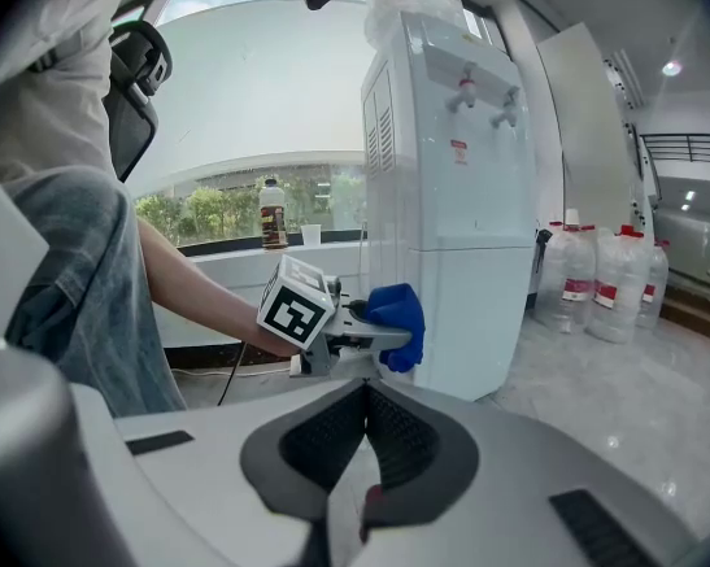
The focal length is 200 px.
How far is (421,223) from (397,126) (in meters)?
0.176

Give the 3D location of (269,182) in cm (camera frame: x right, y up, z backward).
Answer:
(-28.6, 33.1, -58.5)

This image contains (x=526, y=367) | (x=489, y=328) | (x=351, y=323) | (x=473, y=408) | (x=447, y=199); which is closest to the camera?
(x=473, y=408)

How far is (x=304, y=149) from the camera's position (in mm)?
798

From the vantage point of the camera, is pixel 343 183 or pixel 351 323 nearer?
pixel 351 323

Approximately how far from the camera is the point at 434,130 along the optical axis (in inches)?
8.70

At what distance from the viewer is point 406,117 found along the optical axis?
234 millimetres

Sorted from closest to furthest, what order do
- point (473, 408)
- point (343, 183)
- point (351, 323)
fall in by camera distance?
point (473, 408)
point (351, 323)
point (343, 183)

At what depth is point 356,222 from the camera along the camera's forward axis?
3.393 ft

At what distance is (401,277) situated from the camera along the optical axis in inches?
13.07

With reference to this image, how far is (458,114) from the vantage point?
0.804ft

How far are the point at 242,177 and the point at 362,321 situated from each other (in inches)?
37.60

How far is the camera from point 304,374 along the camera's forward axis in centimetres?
27.0

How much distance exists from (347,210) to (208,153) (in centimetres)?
74.6

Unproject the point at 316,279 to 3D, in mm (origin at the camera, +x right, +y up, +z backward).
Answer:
(-49, 5, -246)

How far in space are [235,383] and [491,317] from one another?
27.86 inches

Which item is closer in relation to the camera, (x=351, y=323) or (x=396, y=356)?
(x=351, y=323)

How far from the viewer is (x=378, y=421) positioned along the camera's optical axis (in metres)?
0.090

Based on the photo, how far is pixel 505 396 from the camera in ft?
1.260

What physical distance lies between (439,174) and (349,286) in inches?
16.74

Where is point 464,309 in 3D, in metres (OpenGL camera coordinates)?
(0.184, -0.044, -0.301)

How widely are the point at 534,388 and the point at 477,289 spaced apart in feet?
1.357

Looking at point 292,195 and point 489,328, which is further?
point 292,195
